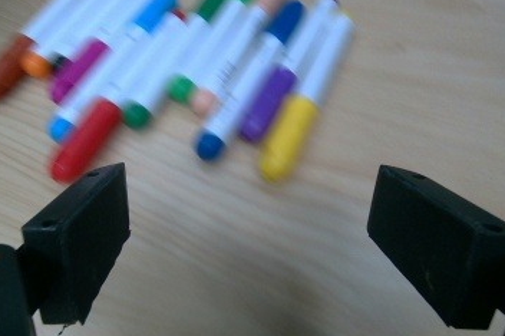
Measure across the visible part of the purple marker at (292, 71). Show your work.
Physical span: about 1.4 cm
Edges: (280, 63), (302, 77)
Span in pixels = sqrt((302 - 280)^2 + (77 - 63)^2) = 26 px
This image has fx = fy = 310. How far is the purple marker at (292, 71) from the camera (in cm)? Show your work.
Distance = focal length * physical span / span in pixels = 310 * 1.4 / 26 = 16.7 cm
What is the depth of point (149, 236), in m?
0.140
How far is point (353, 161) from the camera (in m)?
0.156
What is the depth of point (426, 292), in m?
0.073
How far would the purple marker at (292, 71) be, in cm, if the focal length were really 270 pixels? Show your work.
Distance = focal length * physical span / span in pixels = 270 * 1.4 / 26 = 14.5 cm
